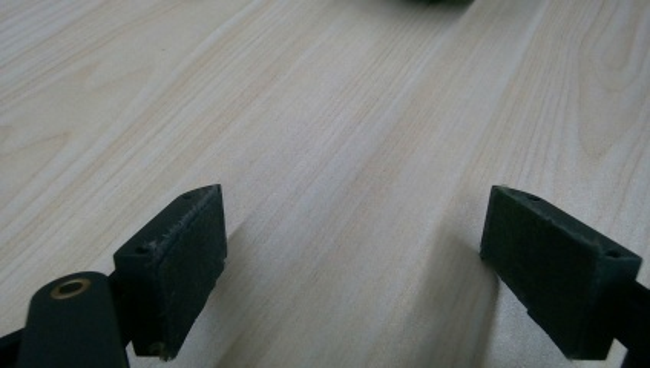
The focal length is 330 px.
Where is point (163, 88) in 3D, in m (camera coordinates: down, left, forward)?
(-0.040, 0.067, 0.136)

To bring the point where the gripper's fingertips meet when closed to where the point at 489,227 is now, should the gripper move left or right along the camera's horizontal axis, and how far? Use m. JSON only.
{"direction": "right", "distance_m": 0.035}

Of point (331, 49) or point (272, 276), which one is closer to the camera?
point (272, 276)

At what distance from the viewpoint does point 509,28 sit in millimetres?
154

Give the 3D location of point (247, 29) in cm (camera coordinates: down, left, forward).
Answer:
(-7.1, 3.6, 15.3)

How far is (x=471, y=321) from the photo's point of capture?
95mm

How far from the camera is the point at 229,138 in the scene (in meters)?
0.12

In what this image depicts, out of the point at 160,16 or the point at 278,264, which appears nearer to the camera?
the point at 278,264

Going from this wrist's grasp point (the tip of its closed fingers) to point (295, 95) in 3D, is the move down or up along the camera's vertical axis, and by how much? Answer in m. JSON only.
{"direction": "up", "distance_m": 0.043}

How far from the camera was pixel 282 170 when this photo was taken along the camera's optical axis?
0.12 metres

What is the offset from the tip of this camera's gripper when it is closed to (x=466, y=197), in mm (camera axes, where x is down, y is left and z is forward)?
(-3, -39, 0)

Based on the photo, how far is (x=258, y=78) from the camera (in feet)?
0.46

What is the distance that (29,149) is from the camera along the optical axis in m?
0.12

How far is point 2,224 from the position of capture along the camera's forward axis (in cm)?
10.8

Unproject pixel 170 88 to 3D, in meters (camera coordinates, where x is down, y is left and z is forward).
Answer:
(-0.040, 0.063, 0.136)

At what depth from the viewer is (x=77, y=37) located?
150mm

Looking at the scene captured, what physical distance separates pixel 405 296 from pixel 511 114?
85 millimetres

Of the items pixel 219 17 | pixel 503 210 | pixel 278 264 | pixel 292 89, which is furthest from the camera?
pixel 219 17

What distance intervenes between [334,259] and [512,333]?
2.14 inches

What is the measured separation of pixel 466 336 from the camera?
0.09 meters

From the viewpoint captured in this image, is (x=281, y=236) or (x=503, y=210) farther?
(x=281, y=236)

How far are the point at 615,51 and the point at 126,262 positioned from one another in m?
0.20

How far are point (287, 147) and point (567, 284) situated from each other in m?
0.09

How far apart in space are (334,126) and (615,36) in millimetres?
139

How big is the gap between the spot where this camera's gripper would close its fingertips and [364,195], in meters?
0.005

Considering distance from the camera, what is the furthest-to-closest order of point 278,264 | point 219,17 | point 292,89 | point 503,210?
1. point 219,17
2. point 292,89
3. point 278,264
4. point 503,210
